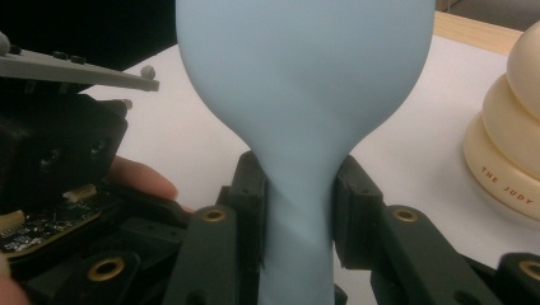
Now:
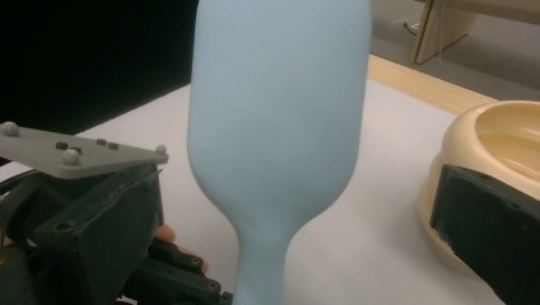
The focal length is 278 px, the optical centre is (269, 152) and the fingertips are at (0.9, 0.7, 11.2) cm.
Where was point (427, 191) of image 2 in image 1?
[479, 129]
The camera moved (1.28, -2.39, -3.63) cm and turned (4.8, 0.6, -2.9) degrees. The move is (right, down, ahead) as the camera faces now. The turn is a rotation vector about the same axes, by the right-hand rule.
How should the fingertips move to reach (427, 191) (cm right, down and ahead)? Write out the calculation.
Match in image 1: (479, 129)
Lens distortion: small
Corrected for the turn = (479, 129) rotated by (-4.8, -0.6, 2.9) degrees = (474, 163)
Parallax in x = 474 - 427 = 47 px
Pixels from centre = 474 - 269 = 205 px
Depth = (focal length · move right - pixels from centre · move ahead) / parallax = (278 · 1.28 - 205 · (-3.63)) / 47 = (355.84 - (-744.15)) / 47 = 1099.99 / 47 = 23.4 cm
Right of the camera = (x - centre x) · depth / focal length = (427 - 269) · 23.4 / 278 = 13.3 cm
Down from the camera = (y - centre y) · depth / focal length = (191 - 152) · 23.4 / 278 = 3.3 cm
From the fingertips = (right, down, depth) - fingertips = (13.3, 3.3, 23.4) - (0.9, 0.7, 11.2) = (12.4, 2.6, 12.2) cm
If I closed now, would that point be between the fingertips? no
